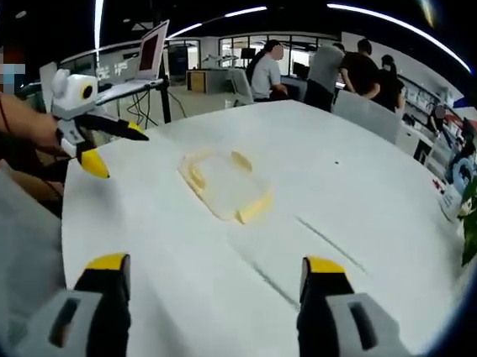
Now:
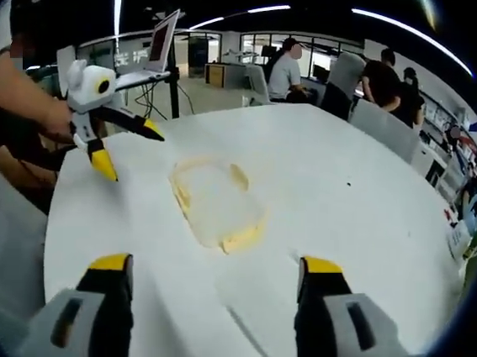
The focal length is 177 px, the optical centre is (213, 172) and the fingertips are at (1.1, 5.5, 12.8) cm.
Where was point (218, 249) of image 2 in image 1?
[234, 220]
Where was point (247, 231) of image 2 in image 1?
[256, 205]
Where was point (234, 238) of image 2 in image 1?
[247, 211]
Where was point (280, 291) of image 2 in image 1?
[295, 249]
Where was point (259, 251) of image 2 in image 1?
[270, 219]
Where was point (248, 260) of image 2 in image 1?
[262, 227]
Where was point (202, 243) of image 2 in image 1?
[219, 217]
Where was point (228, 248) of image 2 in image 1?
[245, 219]
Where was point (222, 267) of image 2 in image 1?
[240, 235]
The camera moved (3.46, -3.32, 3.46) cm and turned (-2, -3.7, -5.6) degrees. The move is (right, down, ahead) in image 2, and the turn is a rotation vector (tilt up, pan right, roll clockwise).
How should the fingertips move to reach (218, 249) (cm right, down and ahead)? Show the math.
Match in image 1: (234, 220)
Lens distortion: too large to triangulate
Depth ≈ 21.0 cm
Right of the camera ≈ 0.6 cm
Down from the camera ≈ 9.8 cm
Offset = (right, down, depth) - fingertips = (0.6, 9.8, 21.0) - (1.1, 5.5, 12.8) = (-0.5, 4.3, 8.2) cm
Between the fingers? no
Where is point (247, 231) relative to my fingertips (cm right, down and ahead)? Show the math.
Match in image 1: (256, 205)
Lens distortion: too large to triangulate
Depth ≈ 22.4 cm
Right of the camera ≈ 4.5 cm
Down from the camera ≈ 8.0 cm
Offset = (right, down, depth) - fingertips = (4.5, 8.0, 22.4) - (1.1, 5.5, 12.8) = (3.4, 2.5, 9.6) cm
Between the fingers? no
